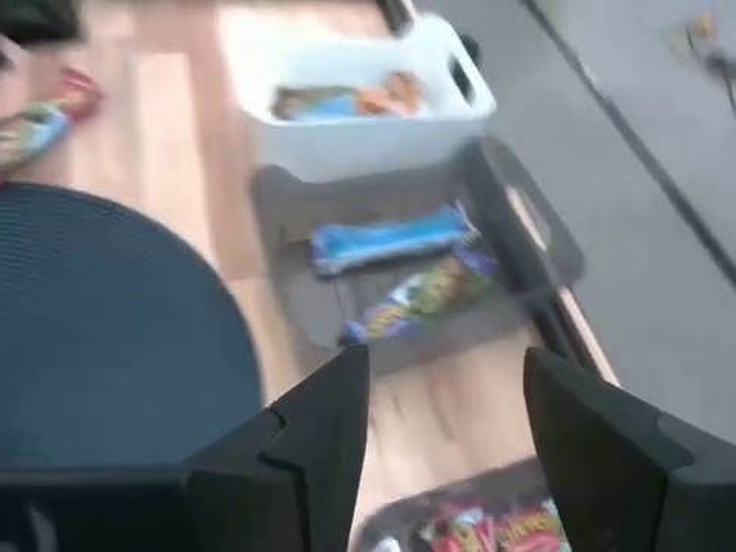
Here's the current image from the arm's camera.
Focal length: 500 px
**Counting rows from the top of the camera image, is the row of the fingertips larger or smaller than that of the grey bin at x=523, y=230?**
larger

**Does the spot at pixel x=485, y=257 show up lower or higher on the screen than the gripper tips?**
higher

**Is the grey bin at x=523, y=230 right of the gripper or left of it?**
right

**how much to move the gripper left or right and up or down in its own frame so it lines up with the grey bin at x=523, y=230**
8.1 cm right / 4.1 cm down

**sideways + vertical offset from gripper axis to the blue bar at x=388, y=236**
2.0 cm left / 4.6 cm down

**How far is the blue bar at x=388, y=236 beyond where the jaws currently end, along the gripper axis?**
27.2 cm

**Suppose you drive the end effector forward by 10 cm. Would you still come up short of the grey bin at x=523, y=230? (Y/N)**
Y

